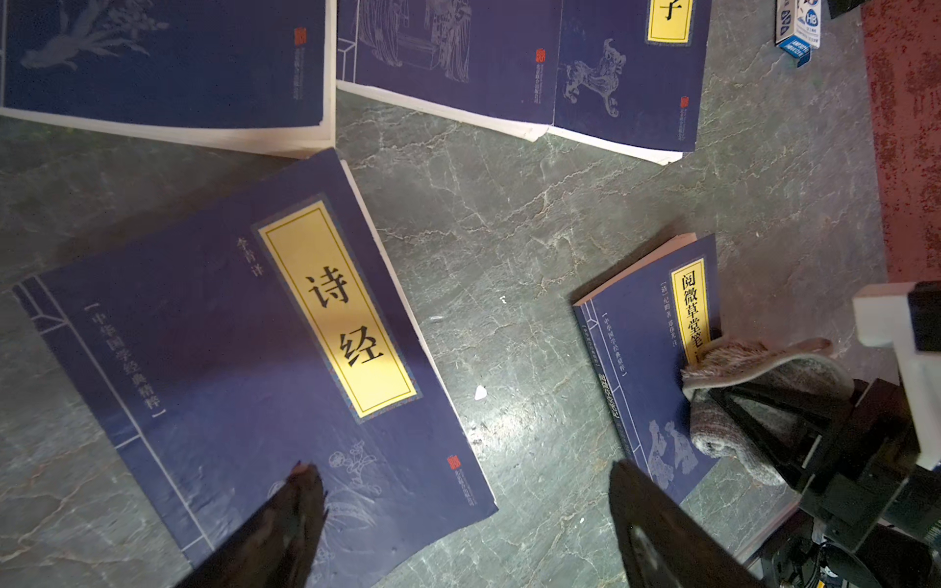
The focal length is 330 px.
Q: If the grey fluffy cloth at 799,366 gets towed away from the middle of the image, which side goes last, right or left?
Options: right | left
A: left
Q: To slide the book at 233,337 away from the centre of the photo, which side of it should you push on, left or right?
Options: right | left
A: right
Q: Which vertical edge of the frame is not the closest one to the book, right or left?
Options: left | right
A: right
